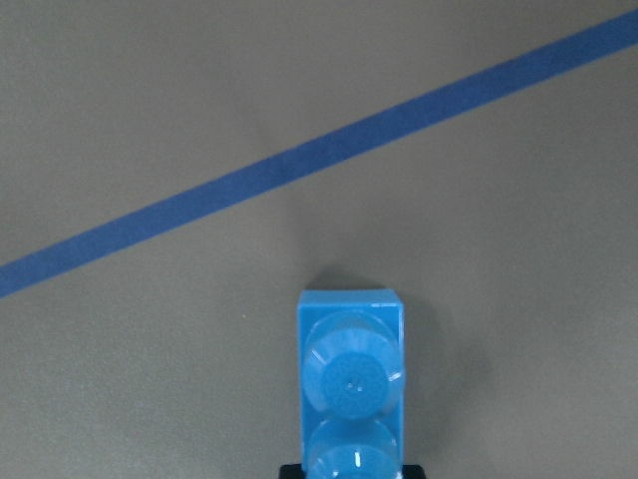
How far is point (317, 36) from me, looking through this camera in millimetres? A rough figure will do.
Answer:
152
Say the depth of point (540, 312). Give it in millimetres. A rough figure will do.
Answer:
163
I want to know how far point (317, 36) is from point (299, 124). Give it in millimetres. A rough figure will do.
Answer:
29
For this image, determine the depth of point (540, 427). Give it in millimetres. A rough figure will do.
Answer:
171
